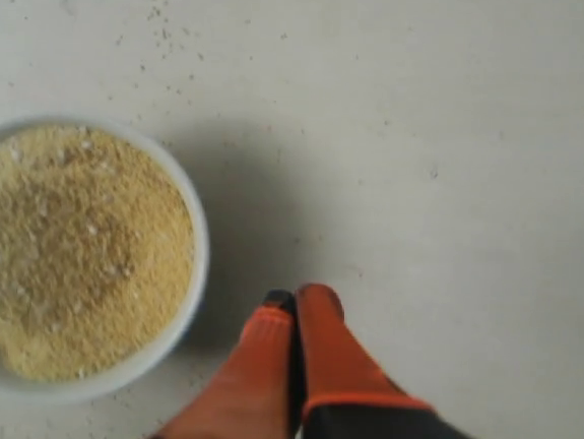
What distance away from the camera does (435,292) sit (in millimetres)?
264

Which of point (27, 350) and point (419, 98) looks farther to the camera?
point (419, 98)

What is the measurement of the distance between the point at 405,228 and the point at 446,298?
4.2 centimetres

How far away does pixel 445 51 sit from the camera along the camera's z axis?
25.8cm

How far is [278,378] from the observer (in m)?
0.081

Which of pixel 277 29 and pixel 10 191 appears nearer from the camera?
pixel 10 191

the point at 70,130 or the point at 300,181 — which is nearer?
the point at 70,130

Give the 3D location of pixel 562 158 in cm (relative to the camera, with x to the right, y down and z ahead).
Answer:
(14.0, -3.2, 26.1)

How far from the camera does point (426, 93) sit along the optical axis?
0.851 feet

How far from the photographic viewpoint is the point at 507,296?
26.4 centimetres

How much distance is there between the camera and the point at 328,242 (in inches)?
10.36

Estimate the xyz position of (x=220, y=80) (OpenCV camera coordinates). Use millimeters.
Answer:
(-37, -73, 260)

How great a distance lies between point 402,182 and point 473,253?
52 millimetres

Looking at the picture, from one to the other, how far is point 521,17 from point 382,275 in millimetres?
152

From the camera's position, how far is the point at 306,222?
263mm

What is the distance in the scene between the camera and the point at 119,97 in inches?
10.24

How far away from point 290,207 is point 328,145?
3.8 cm

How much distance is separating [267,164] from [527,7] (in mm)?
158

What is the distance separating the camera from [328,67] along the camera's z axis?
10.20 inches

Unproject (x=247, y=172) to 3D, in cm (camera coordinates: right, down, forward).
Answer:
(-2.3, -2.5, 26.2)
